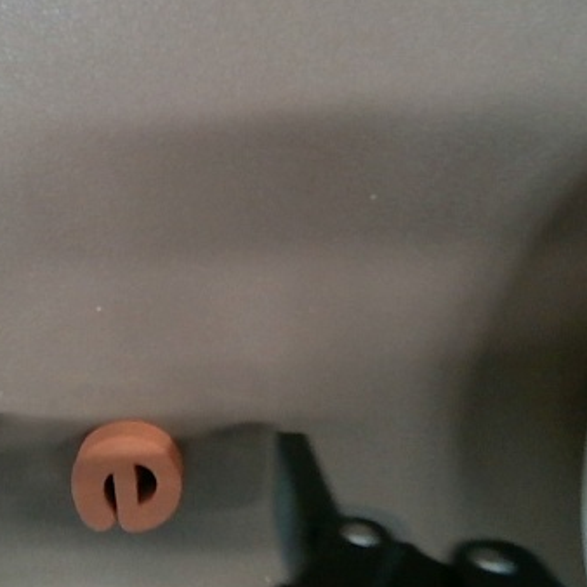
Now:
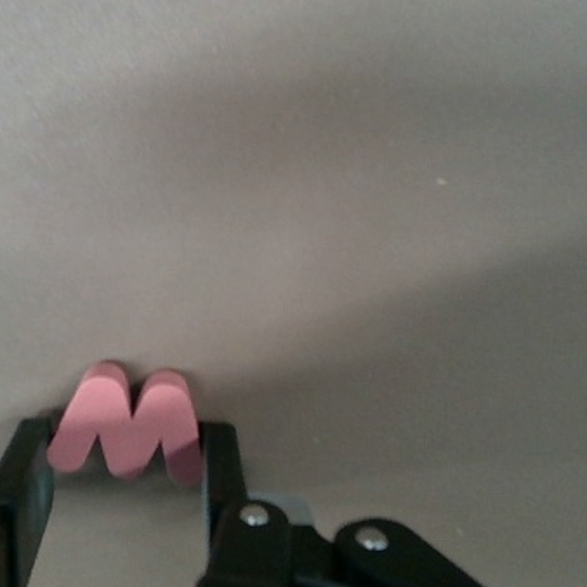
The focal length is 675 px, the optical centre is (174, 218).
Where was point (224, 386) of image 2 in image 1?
out of view
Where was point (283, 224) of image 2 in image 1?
out of view
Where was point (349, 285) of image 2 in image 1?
[22, 11]
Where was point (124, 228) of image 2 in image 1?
out of view
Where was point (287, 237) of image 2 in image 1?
out of view
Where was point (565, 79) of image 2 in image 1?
out of view
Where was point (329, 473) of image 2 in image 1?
out of view
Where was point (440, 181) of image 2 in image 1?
out of view
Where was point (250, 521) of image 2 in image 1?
on the gripper
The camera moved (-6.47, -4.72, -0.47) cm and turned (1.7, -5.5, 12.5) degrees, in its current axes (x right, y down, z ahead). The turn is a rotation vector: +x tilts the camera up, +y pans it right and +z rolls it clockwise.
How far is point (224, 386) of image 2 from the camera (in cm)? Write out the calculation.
In image 1: out of view, so can't triangulate
Depth by eye ~ 15.5 cm
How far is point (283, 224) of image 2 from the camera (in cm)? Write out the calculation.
In image 1: out of view, so can't triangulate
Depth by eye ~ 14.7 cm
